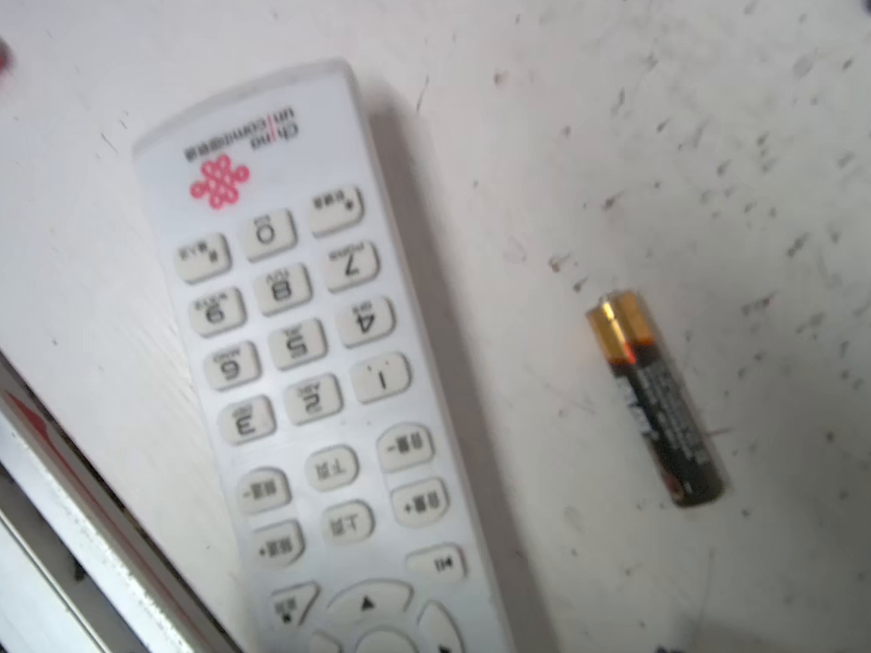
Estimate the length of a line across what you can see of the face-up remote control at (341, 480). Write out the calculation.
Physical size ~ 4.8 cm
Endpoints: (229, 512), (458, 447)
Size in the image = sqrt((458 - 229)**2 + (512 - 447)**2) = 238 px
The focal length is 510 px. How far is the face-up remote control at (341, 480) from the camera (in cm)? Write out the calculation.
Distance = focal length * physical size / size in the image = 510 * 4.8 / 238 = 10.3 cm
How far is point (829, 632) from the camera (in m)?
0.11
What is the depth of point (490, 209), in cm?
11.7
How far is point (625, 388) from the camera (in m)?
0.11
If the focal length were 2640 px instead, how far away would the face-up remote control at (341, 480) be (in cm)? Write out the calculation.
Distance = focal length * physical size / size in the image = 2640 * 4.8 / 238 = 53.2 cm
